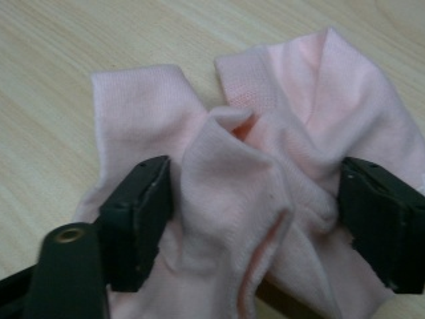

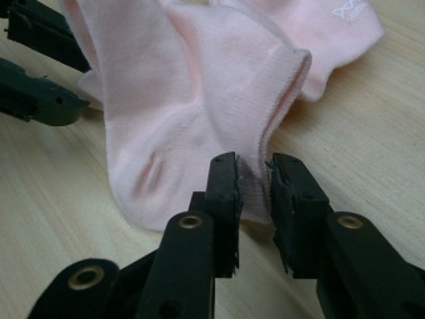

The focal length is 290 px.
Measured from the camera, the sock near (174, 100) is 12 centimeters away.
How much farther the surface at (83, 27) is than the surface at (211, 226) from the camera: 4 centimeters.
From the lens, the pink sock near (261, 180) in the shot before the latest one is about 9 centimeters away.
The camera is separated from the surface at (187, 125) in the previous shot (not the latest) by 11 centimeters.
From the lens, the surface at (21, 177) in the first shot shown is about 13 centimeters away.
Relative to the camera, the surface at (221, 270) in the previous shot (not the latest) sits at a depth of 9 centimeters.
